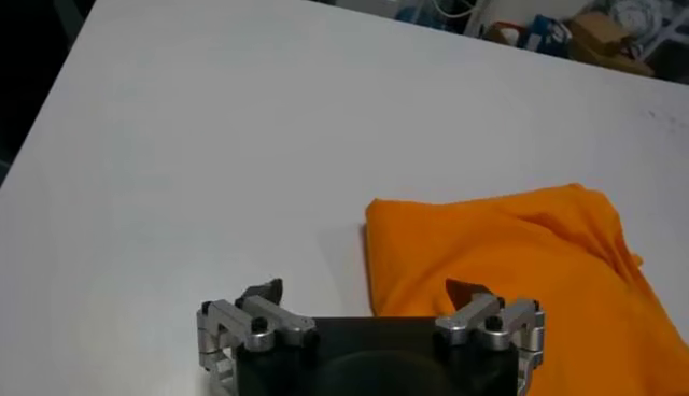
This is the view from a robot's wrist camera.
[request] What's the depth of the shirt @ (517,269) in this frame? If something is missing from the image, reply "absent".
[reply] 27.2 cm
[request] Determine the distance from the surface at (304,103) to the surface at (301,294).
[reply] 20.2 cm
